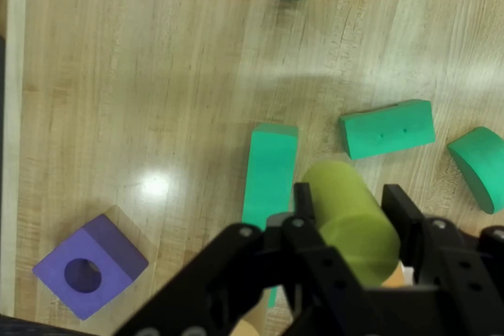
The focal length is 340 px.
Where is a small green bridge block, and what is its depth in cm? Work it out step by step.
Location: (388, 128)
Edges: (343, 139), (432, 119)
Size in the image = √((432 − 343)² + (139 − 119)²) = 91 px
Actual size ≈ 7.8 cm
Distance from the camera = focal length × actual size ÷ size in the image = 340 × 7.8 ÷ 91 = 29.1 cm
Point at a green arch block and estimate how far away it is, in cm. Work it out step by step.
Location: (270, 172)
Edges: (247, 174), (292, 179)
Size in the image = √((292 − 247)² + (179 − 174)²) = 45 px
Actual size ≈ 3.7 cm
Distance from the camera = focal length × actual size ÷ size in the image = 340 × 3.7 ÷ 45 = 28.0 cm
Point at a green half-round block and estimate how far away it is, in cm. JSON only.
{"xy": [493, 171], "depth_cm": 30.0}
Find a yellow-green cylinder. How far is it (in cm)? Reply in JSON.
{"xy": [356, 228], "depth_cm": 14.3}
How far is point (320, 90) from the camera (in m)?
0.332
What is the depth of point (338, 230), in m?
0.143
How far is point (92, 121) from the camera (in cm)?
35.2
